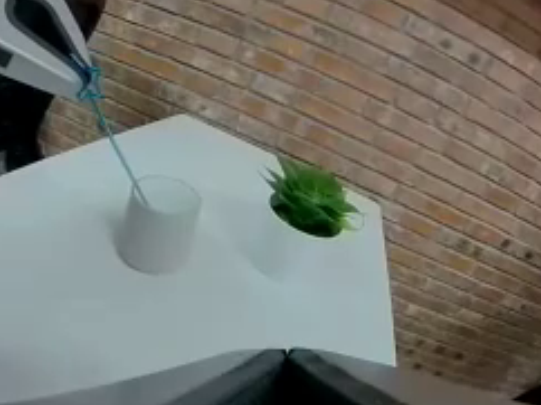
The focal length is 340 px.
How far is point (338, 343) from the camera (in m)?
0.409
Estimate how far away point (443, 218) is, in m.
0.959
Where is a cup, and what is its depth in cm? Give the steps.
Position in the image: (157, 231)
Opposite edges: (125, 215), (194, 235)
Size in the image = √((194 − 125)² + (235 − 215)²) = 72 px
Real size ≈ 8.2 cm
Depth = focal length × real size / size in the image = 340 × 8.2 / 72 = 38.7 cm
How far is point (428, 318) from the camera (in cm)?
111.0
